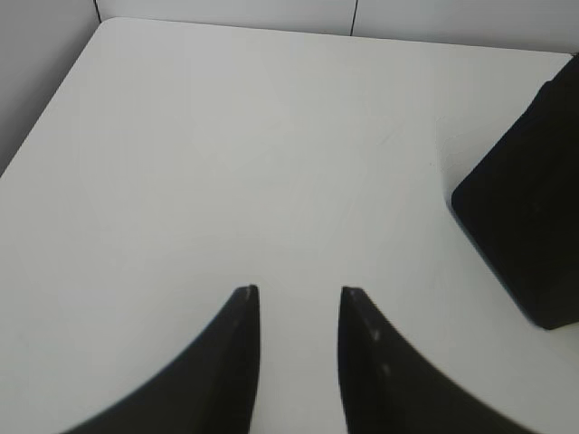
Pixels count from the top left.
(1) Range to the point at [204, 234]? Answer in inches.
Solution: 16.4
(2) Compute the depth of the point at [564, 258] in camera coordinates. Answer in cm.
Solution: 33.5
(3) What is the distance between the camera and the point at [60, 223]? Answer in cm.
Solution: 41.5
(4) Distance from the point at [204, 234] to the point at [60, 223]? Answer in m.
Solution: 0.133
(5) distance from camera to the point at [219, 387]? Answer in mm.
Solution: 73
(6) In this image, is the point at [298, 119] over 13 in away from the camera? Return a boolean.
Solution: true
